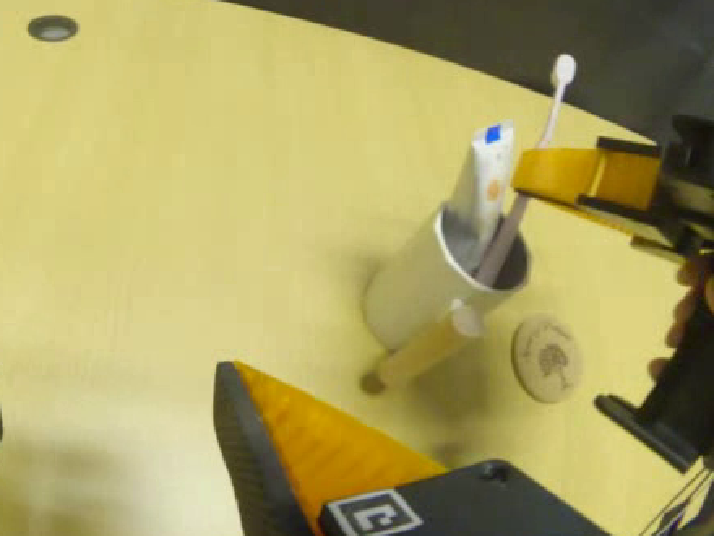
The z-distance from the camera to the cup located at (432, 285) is 36 centimetres.
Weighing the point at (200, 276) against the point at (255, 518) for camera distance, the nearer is the point at (255, 518).
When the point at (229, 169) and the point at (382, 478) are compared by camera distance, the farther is the point at (229, 169).
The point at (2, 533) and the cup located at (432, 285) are 32 centimetres apart.
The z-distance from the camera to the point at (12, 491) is 24 centimetres.
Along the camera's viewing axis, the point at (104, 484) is 27 centimetres out.
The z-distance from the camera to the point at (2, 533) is 22 centimetres.
